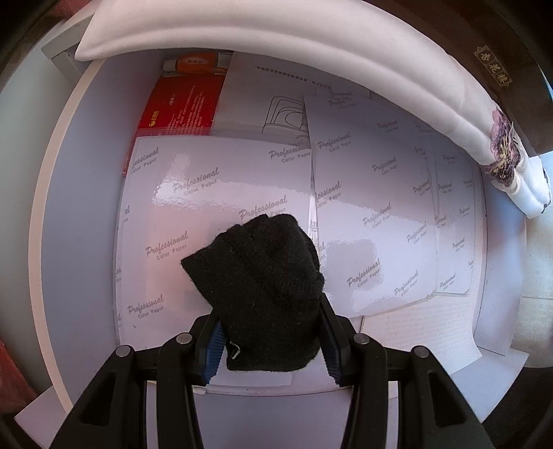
How far does the point at (443, 344) lie from the point of view of this shot? Answer: 19.0 cm
From where this photo was taken, how far away is the point at (260, 343)? Answer: 9.4 cm
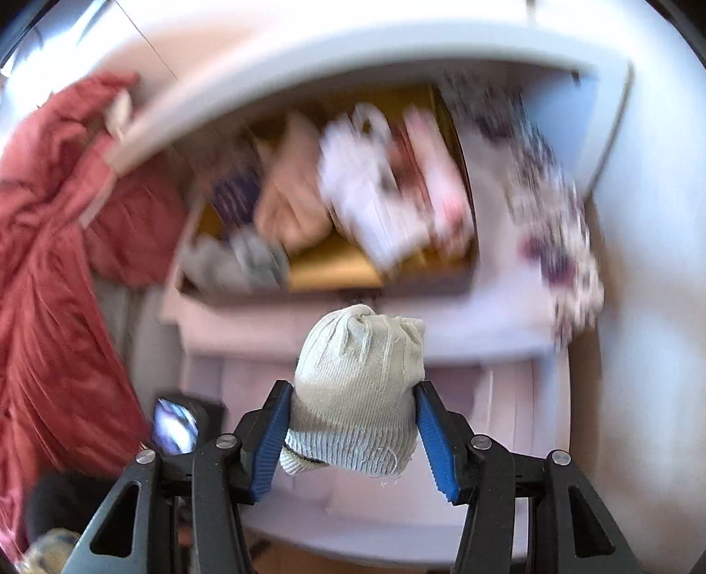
How far does the point at (540, 149) lie from the point of view of this shot? Answer: 25.3 cm
From where this photo was taken, how far away is the point at (512, 410)? Answer: 29.7 cm
